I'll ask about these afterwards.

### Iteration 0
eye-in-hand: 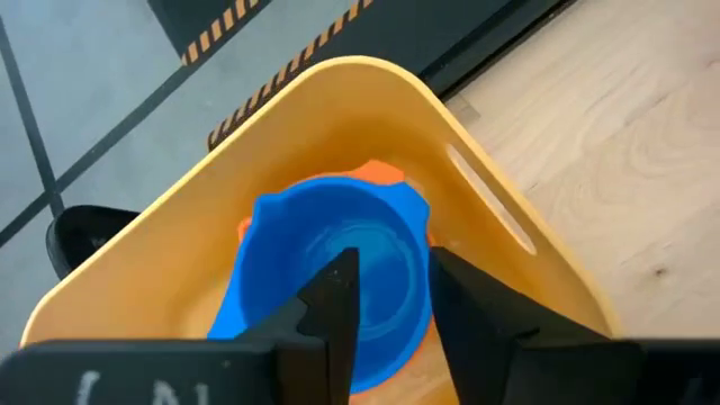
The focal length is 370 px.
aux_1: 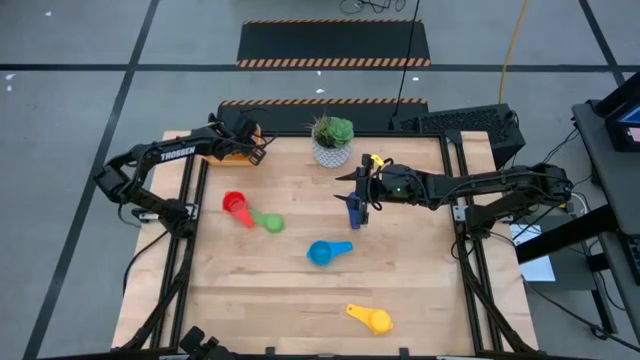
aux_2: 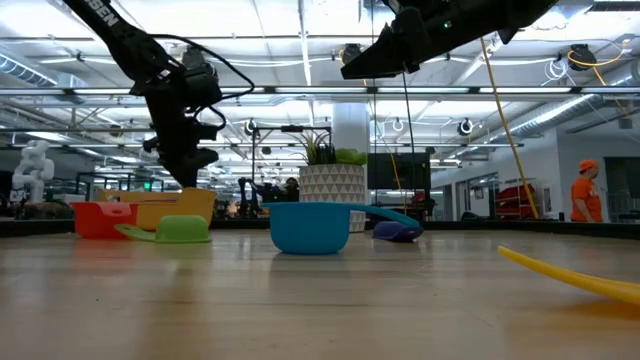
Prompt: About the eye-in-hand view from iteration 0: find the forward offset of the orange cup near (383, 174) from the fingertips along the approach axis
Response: 1.3 inches


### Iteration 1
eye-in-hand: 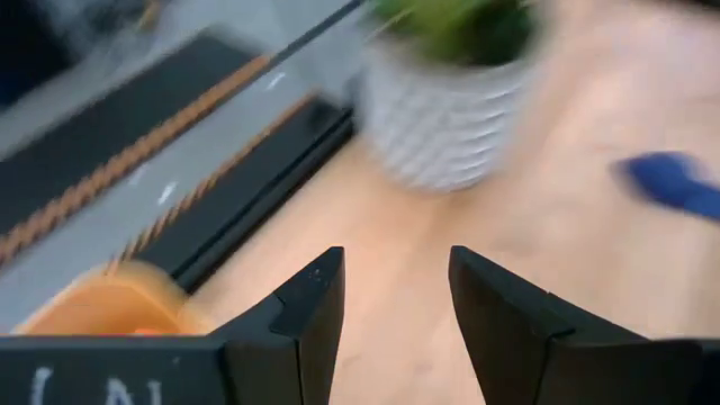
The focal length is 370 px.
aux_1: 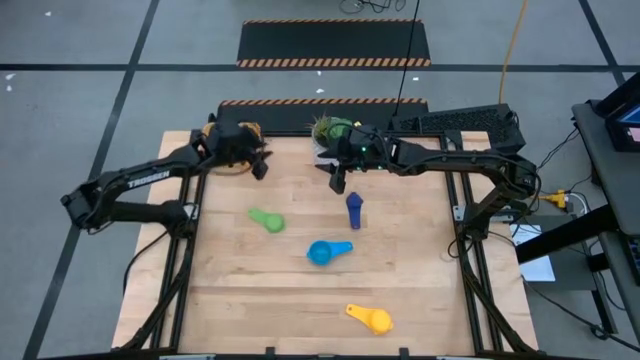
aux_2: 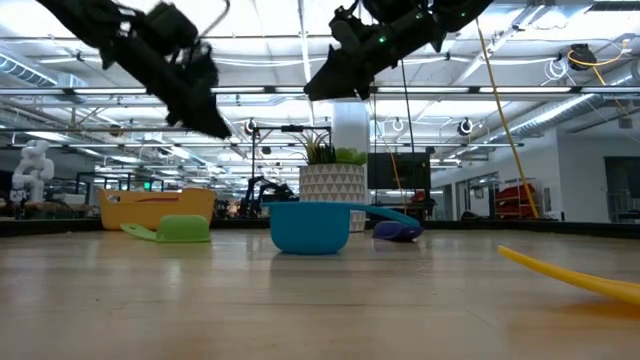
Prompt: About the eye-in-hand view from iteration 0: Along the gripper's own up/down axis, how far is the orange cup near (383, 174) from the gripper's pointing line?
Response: up 0.8 inches

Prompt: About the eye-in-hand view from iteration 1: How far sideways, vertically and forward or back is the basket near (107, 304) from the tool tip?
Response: left 6.0 inches; down 2.6 inches; forward 2.9 inches

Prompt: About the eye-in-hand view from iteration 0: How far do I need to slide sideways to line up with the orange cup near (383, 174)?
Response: left 0.1 inches

